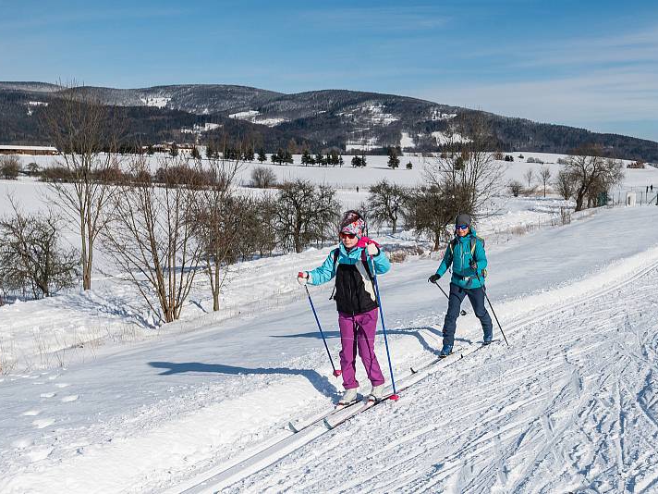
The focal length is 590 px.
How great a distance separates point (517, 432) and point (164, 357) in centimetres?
629

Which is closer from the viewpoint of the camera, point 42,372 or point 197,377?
point 197,377

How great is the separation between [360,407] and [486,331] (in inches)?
132

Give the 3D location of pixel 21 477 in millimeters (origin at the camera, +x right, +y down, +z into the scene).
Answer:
(-2361, 1773, 4588)

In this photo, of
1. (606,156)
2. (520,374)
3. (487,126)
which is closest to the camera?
(520,374)

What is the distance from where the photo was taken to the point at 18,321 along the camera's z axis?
63.8 feet

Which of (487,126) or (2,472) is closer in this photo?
(2,472)

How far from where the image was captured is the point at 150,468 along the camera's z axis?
505 centimetres

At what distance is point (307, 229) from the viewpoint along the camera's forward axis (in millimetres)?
53217

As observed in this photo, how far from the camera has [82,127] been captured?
23.5m

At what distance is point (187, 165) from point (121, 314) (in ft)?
19.6

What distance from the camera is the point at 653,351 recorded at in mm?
7690

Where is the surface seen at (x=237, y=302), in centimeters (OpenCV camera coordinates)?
(-355, 213, 2289)

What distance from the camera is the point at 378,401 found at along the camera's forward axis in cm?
655

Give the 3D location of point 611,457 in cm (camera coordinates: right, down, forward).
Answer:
(220, 164, 454)

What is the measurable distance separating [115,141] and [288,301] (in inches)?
357

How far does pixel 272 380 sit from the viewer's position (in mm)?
7163

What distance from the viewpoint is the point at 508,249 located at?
2613cm

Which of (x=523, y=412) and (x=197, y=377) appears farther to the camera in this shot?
(x=197, y=377)

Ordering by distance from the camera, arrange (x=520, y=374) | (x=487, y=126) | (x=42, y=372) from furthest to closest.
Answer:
(x=487, y=126)
(x=42, y=372)
(x=520, y=374)

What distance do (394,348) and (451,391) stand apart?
203 centimetres

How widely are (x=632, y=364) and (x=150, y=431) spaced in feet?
18.5

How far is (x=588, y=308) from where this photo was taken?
1117cm
